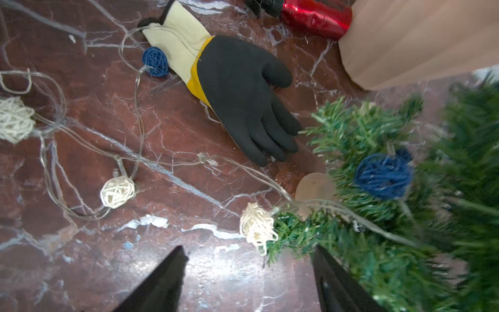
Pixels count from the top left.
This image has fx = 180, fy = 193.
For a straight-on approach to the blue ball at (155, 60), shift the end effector 10.7 centimetres to the left and 8.9 centimetres up.
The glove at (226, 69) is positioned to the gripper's left.
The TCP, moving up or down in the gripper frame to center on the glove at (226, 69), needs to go 7.8 centimetres up.
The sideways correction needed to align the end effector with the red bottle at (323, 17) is 11.6 centimetres to the right.
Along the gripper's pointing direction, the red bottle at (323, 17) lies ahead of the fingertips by 26.8 centimetres.
